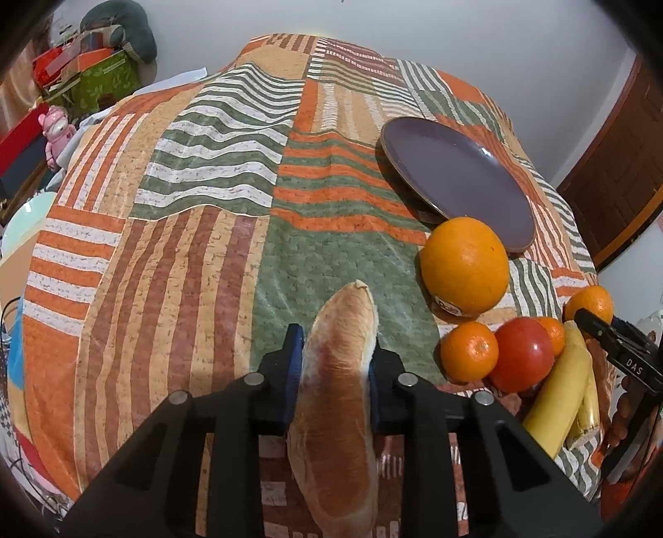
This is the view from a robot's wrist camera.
Let me know the depth of the patchwork bedspread at x=216, y=215. Measure in cm.
14.0 cm.
Let me know the depth of the empty purple plate. Measure in cm.
23.5 cm.
Guess how far point x=463, y=143 is from the lens. Measure in cm.
26.7 cm.
Distance from point x=383, y=434 to the small mandarin at x=468, y=352? Measure in cm.
7.1 cm.
Give me the depth of the red tomato. Measure in cm.
10.6 cm.
